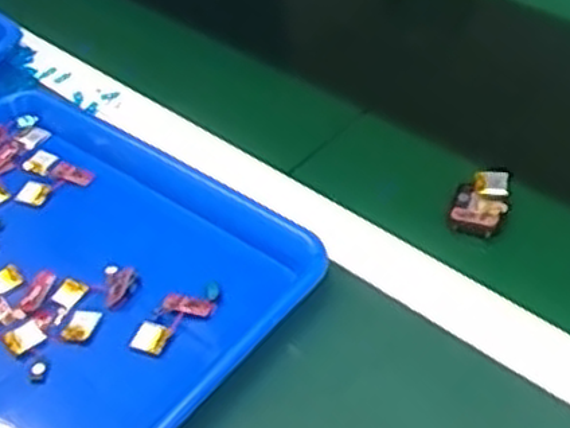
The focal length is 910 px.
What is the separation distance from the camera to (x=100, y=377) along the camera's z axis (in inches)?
22.23

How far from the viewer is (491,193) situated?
62.4cm

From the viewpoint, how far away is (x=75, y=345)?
577 millimetres

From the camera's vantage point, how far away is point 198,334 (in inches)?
22.79

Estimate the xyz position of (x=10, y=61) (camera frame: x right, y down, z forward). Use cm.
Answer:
(-24.5, -13.6, 80.6)

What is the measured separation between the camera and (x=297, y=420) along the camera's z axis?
21.27 inches

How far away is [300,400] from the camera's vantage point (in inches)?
21.54

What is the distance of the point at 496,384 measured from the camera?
54.3 centimetres

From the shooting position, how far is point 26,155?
0.71 metres

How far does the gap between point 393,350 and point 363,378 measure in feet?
0.08

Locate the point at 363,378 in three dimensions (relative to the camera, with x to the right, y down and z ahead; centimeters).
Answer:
(4.7, 9.7, 55.5)

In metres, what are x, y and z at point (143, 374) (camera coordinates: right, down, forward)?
(-0.085, 0.096, 0.566)

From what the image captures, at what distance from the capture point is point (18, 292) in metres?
0.60
